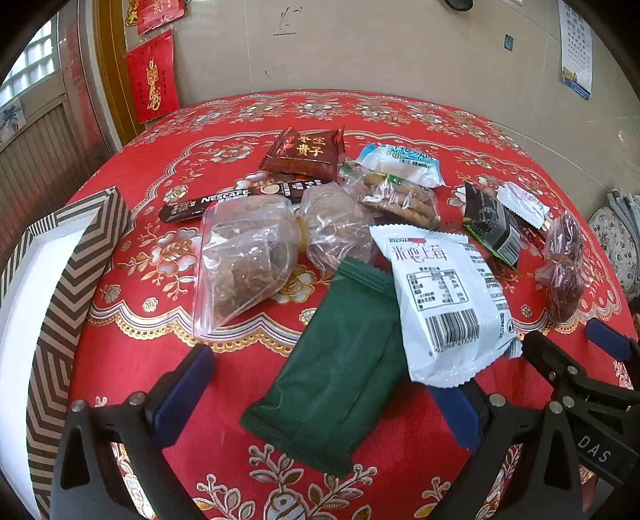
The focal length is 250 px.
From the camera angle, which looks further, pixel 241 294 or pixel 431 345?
pixel 241 294

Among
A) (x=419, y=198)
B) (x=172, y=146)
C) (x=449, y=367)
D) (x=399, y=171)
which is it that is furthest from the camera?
(x=172, y=146)

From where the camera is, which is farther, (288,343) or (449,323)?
(288,343)

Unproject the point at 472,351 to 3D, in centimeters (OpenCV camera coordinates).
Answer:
(6.1, 3.0, 7.8)

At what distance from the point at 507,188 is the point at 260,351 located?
10.00 inches

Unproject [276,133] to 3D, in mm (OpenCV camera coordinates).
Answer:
(-51, -179, 271)

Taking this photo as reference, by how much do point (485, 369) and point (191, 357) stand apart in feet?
0.487

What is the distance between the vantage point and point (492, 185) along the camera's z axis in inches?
8.46

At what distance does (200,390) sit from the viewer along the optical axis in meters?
0.090

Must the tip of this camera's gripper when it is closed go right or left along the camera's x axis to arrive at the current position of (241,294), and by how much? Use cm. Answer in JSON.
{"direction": "left", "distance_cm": 3.4}

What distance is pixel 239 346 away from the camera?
0.116 meters

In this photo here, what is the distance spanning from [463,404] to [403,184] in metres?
0.124

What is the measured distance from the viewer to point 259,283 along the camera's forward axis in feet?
0.368

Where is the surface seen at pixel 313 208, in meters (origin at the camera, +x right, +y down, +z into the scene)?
(-0.002, -0.036, 0.131)

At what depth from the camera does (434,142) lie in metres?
0.272

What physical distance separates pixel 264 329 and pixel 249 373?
0.025 meters

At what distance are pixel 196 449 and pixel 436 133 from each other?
1.441 ft

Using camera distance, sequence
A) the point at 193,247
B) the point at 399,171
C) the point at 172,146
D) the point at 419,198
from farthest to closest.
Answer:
the point at 172,146 > the point at 399,171 > the point at 193,247 > the point at 419,198

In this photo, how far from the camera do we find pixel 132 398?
60 mm

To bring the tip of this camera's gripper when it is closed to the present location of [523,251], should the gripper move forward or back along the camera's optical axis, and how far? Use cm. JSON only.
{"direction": "forward", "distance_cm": 2.5}

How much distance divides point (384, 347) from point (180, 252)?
0.470 feet

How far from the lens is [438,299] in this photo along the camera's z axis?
0.291ft

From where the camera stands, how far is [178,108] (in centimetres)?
45.4

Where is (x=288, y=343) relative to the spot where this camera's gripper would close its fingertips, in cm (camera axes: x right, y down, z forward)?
(-1.3, -0.1, -1.3)

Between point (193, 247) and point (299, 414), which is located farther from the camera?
point (193, 247)

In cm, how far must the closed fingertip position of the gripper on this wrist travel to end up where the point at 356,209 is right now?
7.5

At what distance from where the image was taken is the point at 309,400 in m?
0.091
